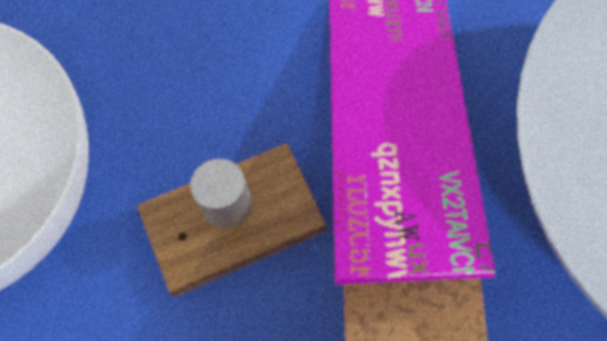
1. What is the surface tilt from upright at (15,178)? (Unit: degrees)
90°
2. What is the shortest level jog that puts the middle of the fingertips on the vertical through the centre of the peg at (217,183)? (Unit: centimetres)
16.0 cm
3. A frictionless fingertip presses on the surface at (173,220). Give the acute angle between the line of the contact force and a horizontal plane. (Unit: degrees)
90°
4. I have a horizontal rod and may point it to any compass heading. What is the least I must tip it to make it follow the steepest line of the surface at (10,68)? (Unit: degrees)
65°
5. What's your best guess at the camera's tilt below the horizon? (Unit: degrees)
66°
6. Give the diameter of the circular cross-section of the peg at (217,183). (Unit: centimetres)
2.5 cm
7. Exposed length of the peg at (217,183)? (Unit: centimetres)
2.9 cm
